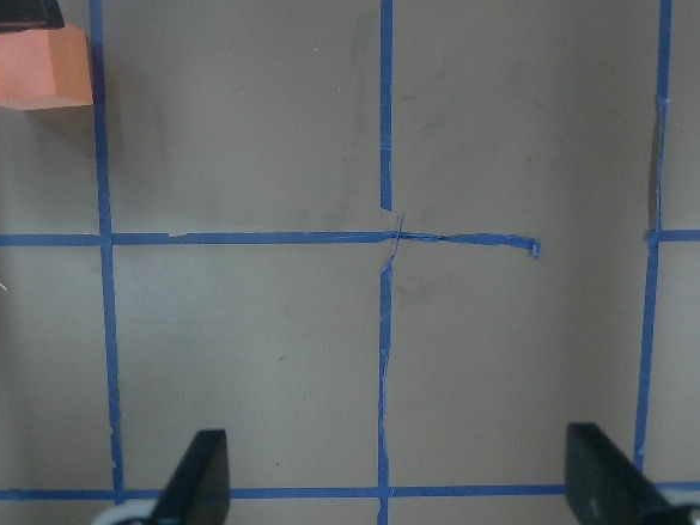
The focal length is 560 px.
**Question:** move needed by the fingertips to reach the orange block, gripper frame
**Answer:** left 0.252m, up 0.156m, forward 0.262m

